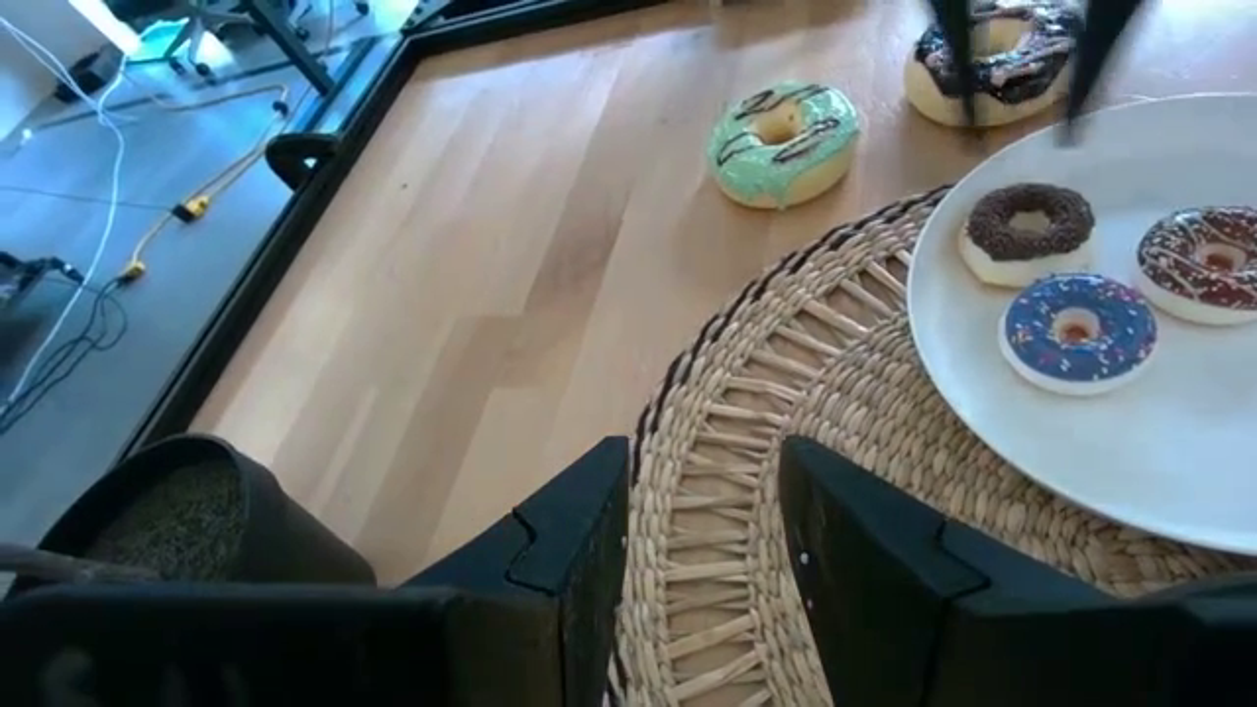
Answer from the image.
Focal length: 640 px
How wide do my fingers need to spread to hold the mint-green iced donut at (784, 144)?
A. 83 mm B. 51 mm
A
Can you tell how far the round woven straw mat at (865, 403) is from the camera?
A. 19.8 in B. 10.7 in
B
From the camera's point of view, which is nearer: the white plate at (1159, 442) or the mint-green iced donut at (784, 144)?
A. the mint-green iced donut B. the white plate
B
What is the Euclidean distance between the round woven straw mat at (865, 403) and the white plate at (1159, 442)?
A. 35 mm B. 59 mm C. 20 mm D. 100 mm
D
